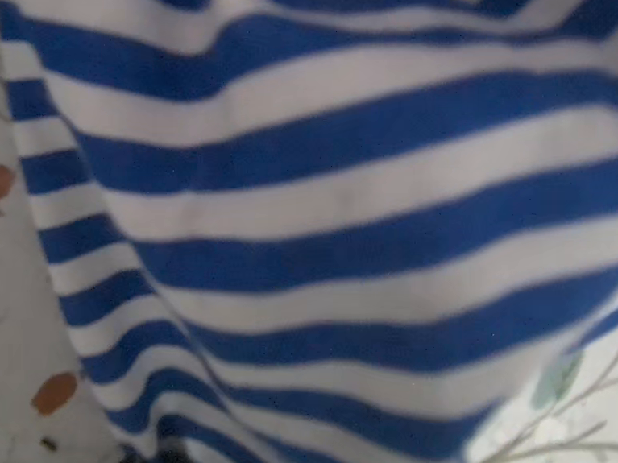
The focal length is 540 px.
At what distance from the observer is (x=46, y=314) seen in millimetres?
74

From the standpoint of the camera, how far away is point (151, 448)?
8.8 cm

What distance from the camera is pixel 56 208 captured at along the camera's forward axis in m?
0.069

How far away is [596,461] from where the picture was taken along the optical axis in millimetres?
141

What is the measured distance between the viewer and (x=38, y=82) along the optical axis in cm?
6.2
